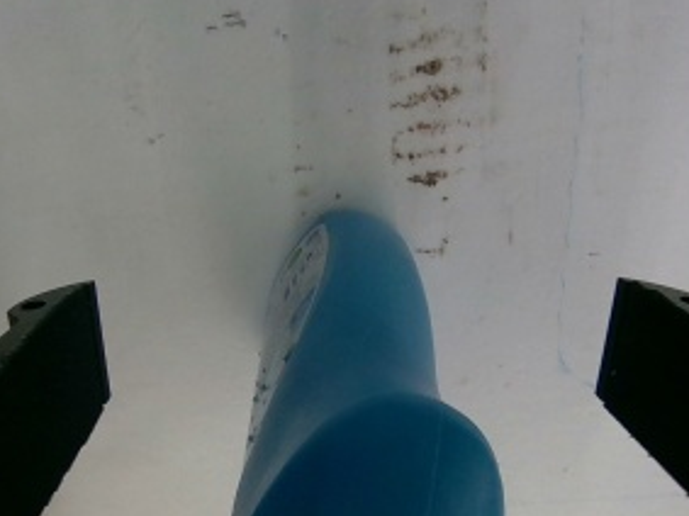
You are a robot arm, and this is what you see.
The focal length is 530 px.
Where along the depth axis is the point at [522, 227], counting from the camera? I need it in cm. The point at [522, 227] sits about 24.5 centimeters away.
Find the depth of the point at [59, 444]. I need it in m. I'd estimate 0.079 meters.
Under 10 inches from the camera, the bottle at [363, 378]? yes
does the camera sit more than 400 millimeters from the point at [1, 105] no
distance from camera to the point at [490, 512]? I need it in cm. That's 10.1 centimeters.
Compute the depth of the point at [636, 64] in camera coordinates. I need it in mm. 223 millimeters, roughly.
